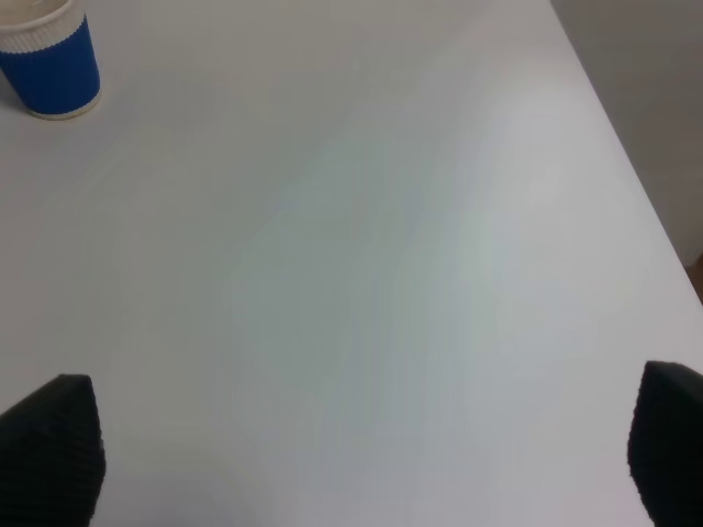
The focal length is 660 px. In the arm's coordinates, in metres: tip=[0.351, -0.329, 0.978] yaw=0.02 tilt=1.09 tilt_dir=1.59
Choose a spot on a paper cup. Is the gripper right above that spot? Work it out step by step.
Paper cup: at (47, 60)
Where the gripper would land: below the image
Error right in the image ≈ -0.213 m
Error up in the image ≈ 0.353 m
Image right, in the arm's axes = (cos(yaw), sin(yaw)) = (cos(0.02), sin(0.02)) = (1.000, 0.020)
Image up, in the arm's axes = (-sin(yaw), cos(yaw)) = (-0.020, 1.000)
Move = error right × image right + error up × image up = -0.213 × (1.000, 0.020) + 0.353 × (-0.020, 1.000) = (-0.220, 0.349) m
Goal = tip + move = (0.351, -0.329) + (-0.220, 0.349) = (0.131, 0.020) m
Length of the move = √((-0.220)² + 0.349²) = 0.413 m
Lined up (within 0.02 m)? 0.413 ≥ 0.02, so no
